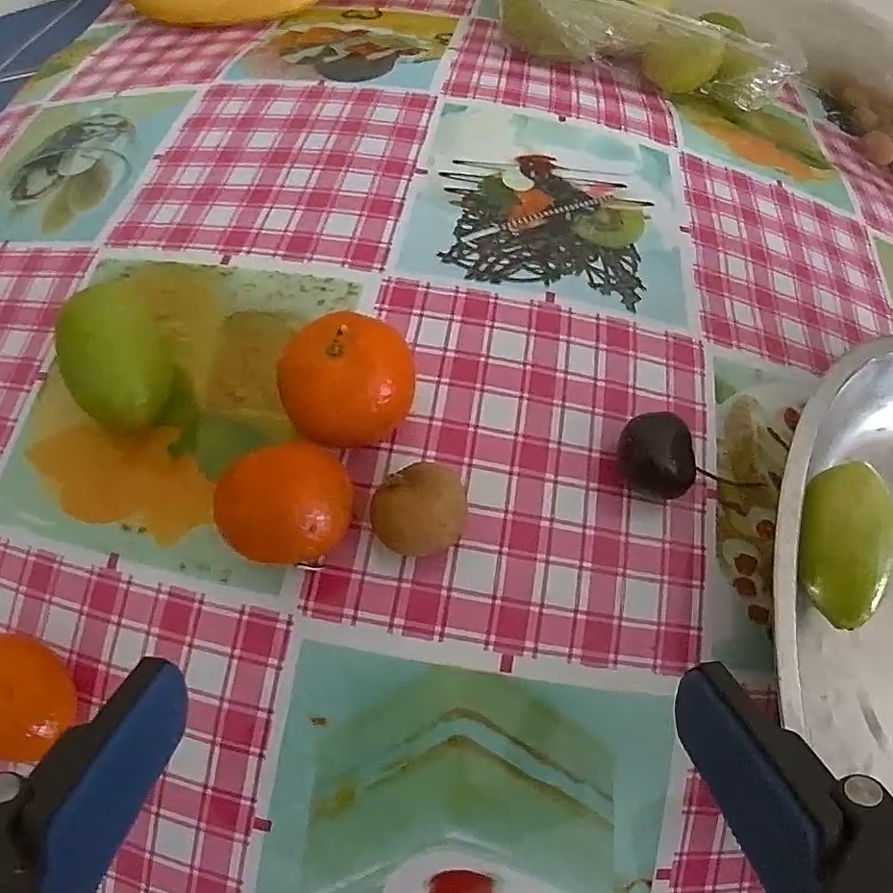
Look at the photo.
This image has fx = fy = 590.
In the camera image, which way does the gripper travel when it goes straight from the green fruit at (x=114, y=354) over to the small brown fruit at (x=417, y=508): right or left?
right
To shrink the gap between the green fruit at (x=114, y=354) and the small brown fruit at (x=417, y=508), which way in the picture should the green fruit at (x=114, y=354) be slid, right or left?
right
